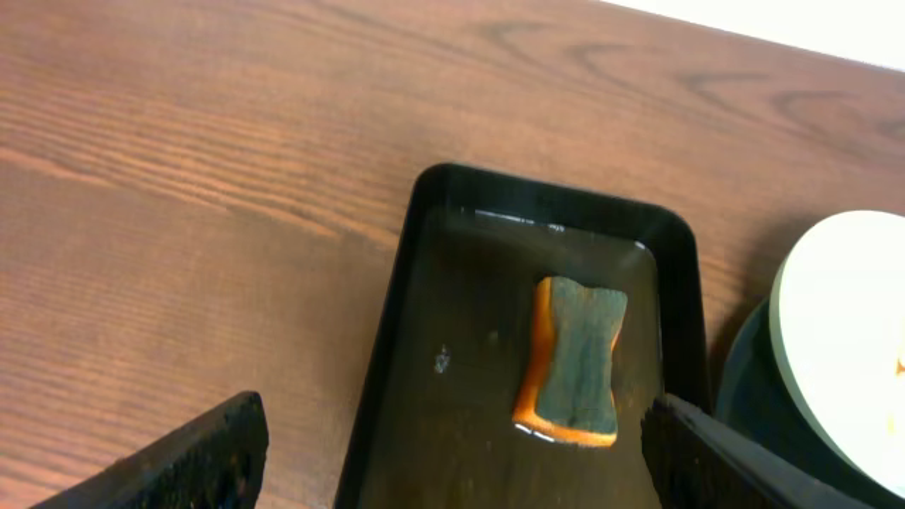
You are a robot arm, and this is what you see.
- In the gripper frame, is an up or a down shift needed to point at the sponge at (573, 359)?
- Down
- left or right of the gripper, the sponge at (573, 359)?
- Right
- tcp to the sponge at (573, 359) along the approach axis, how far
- Around 13.7 cm
